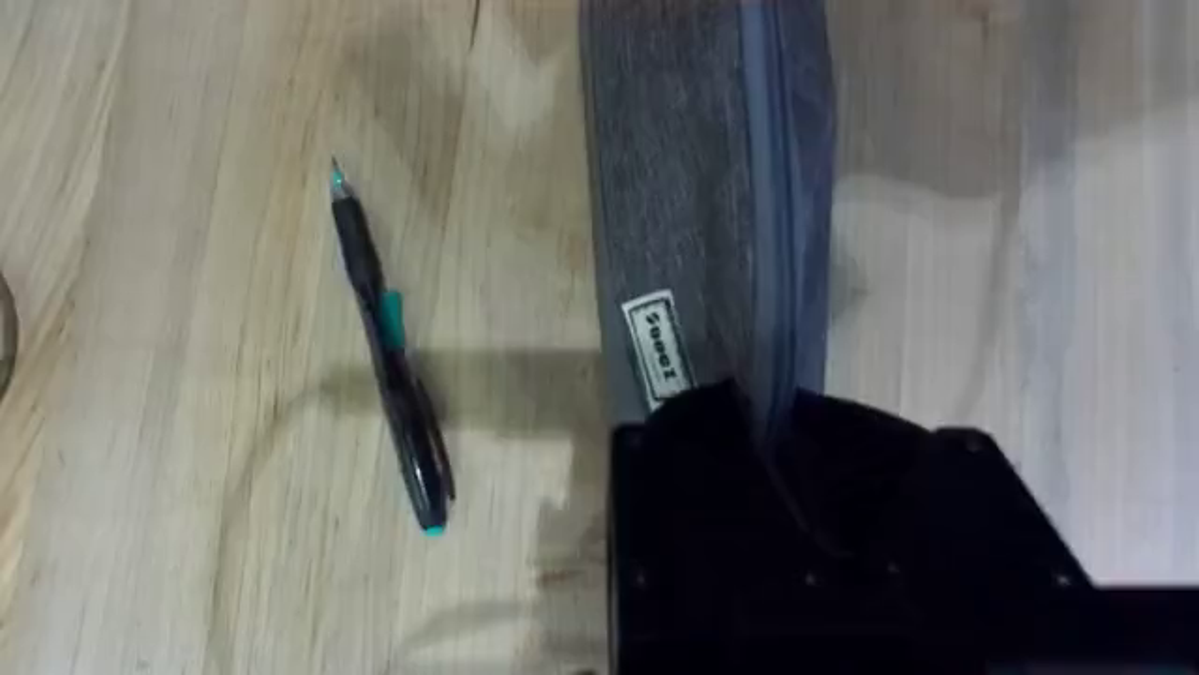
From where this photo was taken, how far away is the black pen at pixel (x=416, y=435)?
250 mm

